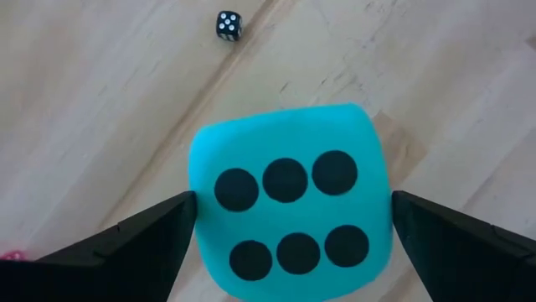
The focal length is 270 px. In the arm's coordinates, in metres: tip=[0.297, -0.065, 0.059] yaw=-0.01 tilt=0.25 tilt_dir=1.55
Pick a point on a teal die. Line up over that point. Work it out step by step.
Teal die: at (289, 201)
Where the gripper would land: (295, 200)
Error right in the picture ≈ -0.003 m
Error up in the picture ≈ 0.001 m
Picture right, in the arm's axes = (cos(yaw), sin(yaw)) = (cos(-0.01), sin(-0.01)) = (1.000, -0.010)
Picture up, in the arm's axes = (-sin(yaw), cos(yaw)) = (0.010, 1.000)
Move = error right * picture right + error up * picture up = -0.003 * (1.000, -0.010) + 0.001 * (0.010, 1.000) = (-0.003, 0.001) m
Target = tip + move = (0.297, -0.065) + (-0.003, 0.001) = (0.294, -0.064) m
Length of the move = sqrt((-0.003)^2 + 0.001^2) = 0.003 m
Lined up before the move (within 0.02 m)? 0.003 < 0.02, so yes
